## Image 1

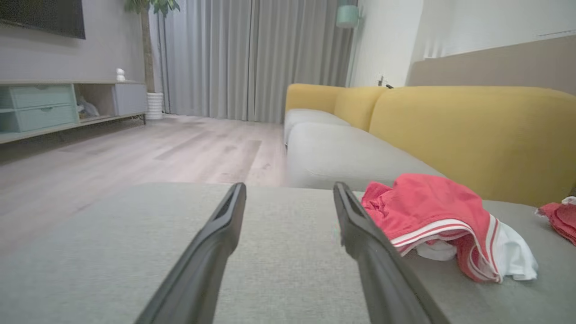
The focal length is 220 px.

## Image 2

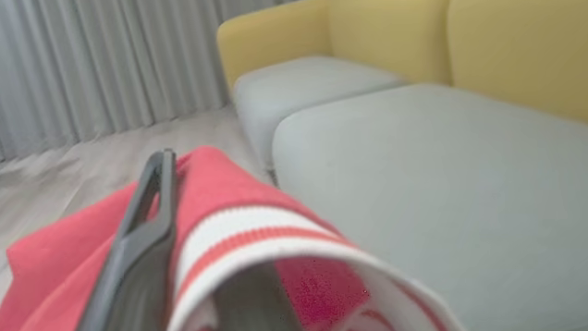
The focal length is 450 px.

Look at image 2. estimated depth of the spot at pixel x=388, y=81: 1.69m
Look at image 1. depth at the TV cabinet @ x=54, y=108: 1.52m
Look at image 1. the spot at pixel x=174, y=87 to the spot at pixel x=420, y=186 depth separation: 3.20m
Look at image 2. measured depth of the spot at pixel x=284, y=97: 1.78m
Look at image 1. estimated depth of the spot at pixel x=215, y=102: 3.61m
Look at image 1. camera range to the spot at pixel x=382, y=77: 2.22m
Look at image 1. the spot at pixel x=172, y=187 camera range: 0.44m
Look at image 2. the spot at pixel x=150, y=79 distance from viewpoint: 3.37m
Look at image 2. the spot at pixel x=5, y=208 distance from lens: 2.21m
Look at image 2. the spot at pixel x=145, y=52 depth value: 3.30m
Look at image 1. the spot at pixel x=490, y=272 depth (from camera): 0.26m
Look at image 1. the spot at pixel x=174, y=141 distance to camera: 2.13m
